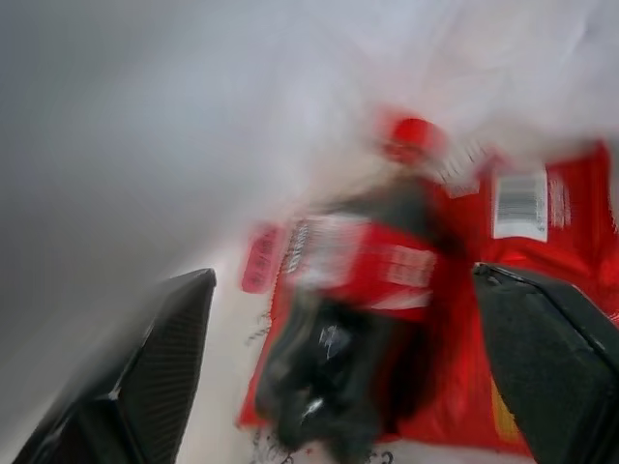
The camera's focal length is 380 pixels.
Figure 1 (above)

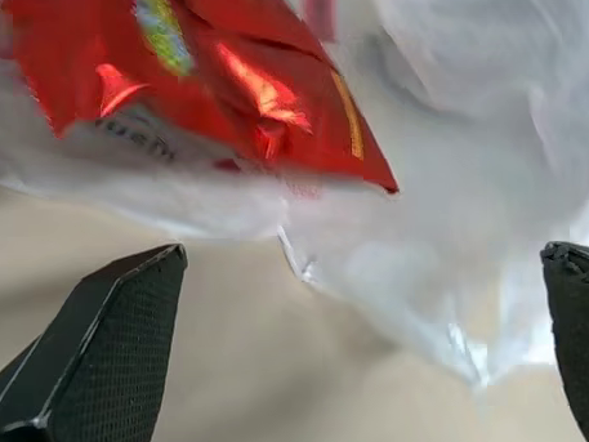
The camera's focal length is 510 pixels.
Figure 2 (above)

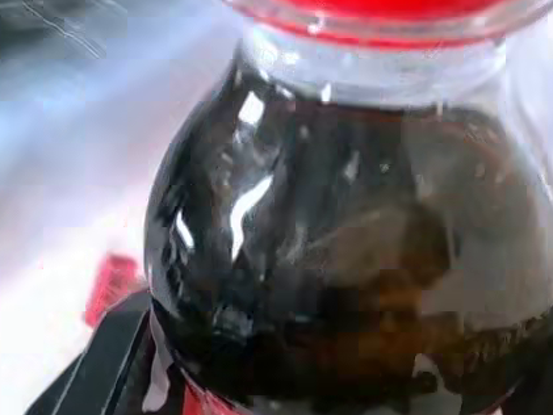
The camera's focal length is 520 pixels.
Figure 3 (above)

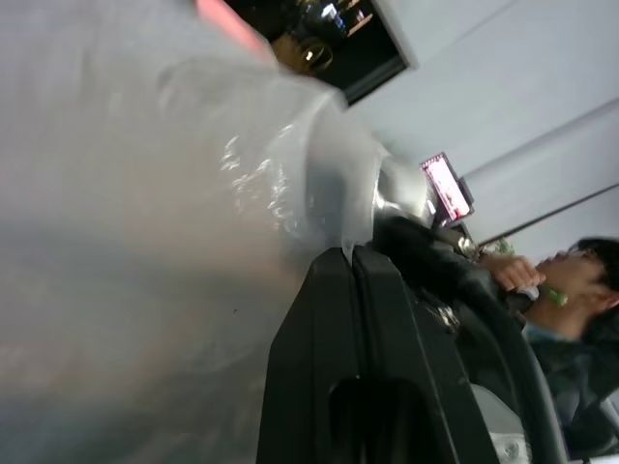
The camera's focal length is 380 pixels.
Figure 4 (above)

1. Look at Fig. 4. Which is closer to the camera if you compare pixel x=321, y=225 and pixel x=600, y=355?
Pixel x=321, y=225
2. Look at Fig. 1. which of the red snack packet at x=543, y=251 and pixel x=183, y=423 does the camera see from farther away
The red snack packet at x=543, y=251
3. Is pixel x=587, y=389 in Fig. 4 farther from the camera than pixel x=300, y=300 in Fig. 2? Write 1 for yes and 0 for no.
1
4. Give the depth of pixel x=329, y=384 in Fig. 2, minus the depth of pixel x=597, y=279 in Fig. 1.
6.7 cm
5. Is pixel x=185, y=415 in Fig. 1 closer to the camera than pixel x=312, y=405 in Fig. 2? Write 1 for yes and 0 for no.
1
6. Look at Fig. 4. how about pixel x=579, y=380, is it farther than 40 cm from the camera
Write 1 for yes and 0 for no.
1
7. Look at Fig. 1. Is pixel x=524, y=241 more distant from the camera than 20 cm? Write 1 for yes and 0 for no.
0
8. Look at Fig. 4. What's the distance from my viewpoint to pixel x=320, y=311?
~6.9 cm
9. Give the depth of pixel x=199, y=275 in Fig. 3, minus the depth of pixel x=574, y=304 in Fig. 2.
-2.3 cm
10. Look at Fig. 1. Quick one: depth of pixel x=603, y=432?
~6.2 cm
